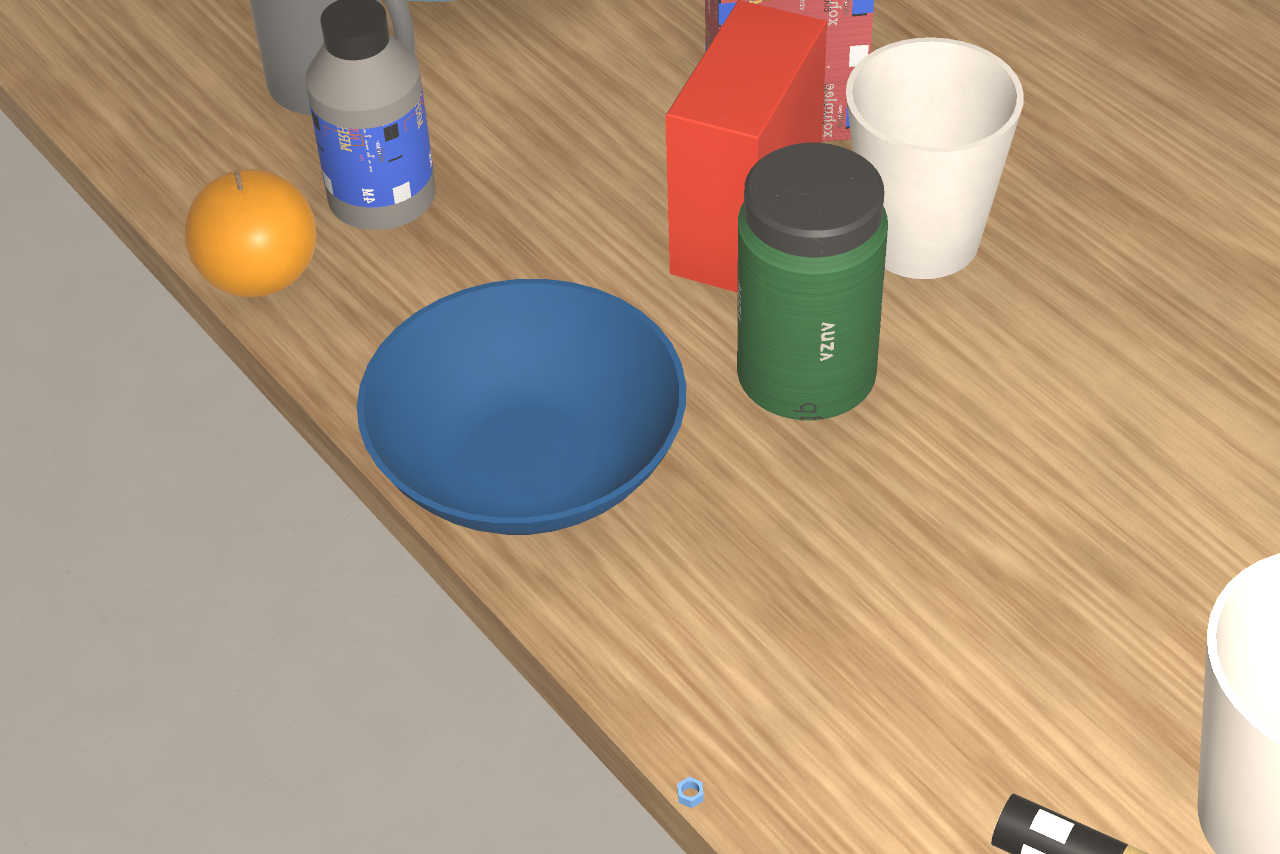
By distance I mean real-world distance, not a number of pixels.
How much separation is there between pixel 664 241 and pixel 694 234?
4.4cm

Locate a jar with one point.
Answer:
[810,280]

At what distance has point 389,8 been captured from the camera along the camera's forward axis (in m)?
1.040

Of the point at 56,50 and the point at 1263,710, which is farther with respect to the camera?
the point at 56,50

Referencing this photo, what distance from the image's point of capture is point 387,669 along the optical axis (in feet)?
5.995

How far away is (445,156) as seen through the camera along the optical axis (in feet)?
3.548

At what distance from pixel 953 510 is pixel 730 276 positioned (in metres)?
0.163

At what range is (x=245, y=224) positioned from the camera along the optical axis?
3.209 ft

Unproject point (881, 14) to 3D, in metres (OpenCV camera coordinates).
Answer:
(0.128, -0.219, 1.146)

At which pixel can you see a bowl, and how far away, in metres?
(522,405), 0.963 metres

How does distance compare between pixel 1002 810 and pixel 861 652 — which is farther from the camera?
pixel 861 652

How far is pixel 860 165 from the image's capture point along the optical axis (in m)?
0.895

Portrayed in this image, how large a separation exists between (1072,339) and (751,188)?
18.9 cm

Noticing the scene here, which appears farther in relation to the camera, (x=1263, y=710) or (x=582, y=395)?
(x=582, y=395)

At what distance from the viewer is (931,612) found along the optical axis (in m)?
0.887

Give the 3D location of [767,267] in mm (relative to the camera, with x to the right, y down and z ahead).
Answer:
(52, -66, 889)

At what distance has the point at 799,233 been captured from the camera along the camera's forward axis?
0.871m

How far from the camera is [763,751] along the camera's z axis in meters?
0.845

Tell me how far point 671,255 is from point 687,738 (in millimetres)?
259
